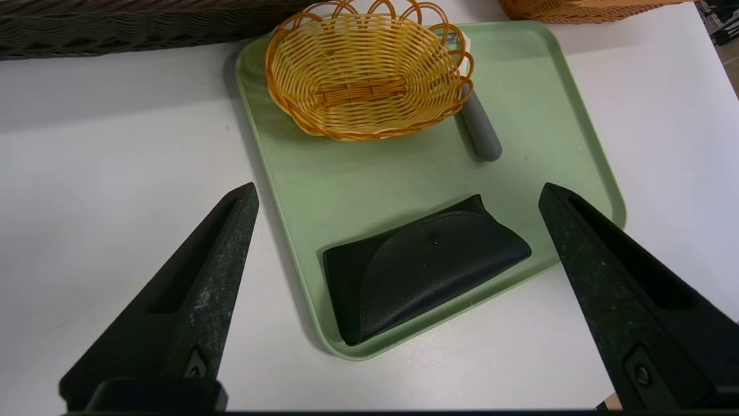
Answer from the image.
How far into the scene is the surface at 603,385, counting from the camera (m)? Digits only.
0.374
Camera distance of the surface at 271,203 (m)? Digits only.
0.293
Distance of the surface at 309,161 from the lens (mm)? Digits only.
309
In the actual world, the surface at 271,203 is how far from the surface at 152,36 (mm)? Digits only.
141
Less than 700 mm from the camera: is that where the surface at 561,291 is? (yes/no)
yes
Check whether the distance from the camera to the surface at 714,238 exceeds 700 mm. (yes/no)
no
